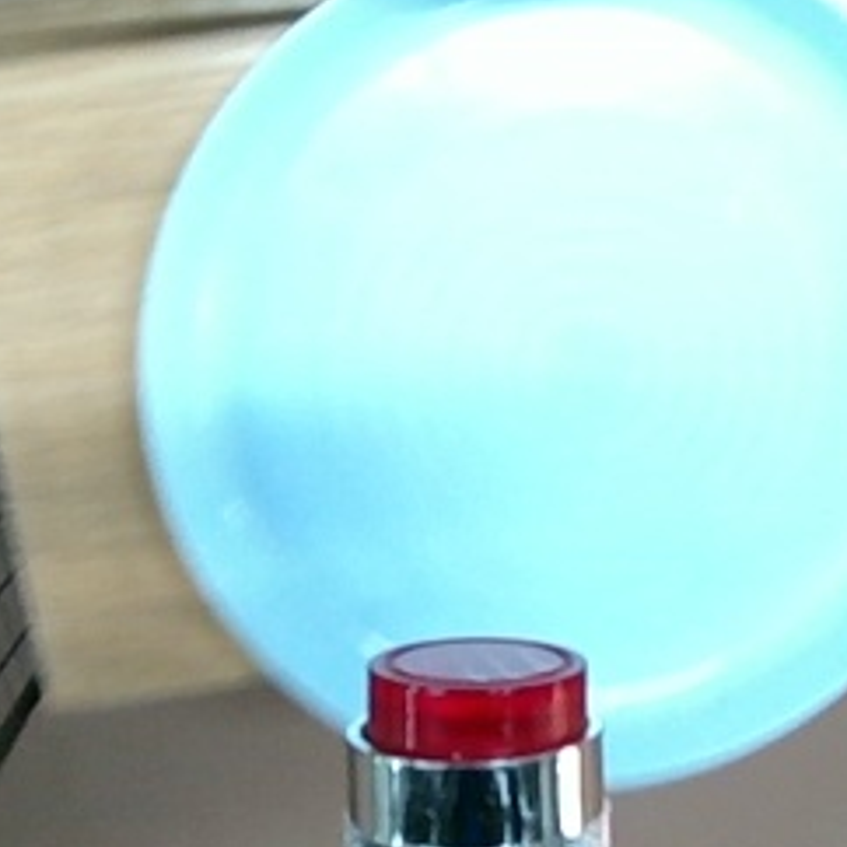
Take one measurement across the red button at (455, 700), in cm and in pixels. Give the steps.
Real span ~ 2.3 cm
Opposite edges: (369, 700), (586, 700)
Apparent span = 586 - 369 = 217 px
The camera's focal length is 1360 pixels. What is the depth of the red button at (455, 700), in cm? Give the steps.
Distance from the camera = focal length * real span / apparent span = 1360 * 2.3 / 217 = 14.4 cm
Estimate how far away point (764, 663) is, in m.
0.308
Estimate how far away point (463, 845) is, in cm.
13.5
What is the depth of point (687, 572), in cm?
30.8
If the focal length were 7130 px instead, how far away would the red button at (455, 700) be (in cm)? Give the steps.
Distance from the camera = focal length * real span / apparent span = 7130 * 2.3 / 217 = 75.6 cm
